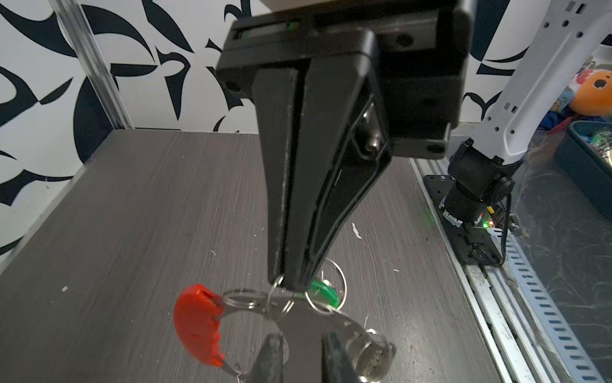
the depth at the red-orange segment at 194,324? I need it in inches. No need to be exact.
The camera is 6 in from the red-orange segment at 194,324.

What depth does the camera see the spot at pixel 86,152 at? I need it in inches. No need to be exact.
Approximately 24 in.

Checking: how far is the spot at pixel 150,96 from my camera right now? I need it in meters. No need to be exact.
The camera is 0.68 m from the spot at pixel 150,96.

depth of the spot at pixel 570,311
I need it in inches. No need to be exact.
I'd estimate 16 in.

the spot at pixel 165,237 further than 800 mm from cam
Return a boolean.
False

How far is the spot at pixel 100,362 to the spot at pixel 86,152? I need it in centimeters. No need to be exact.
Approximately 47 cm.

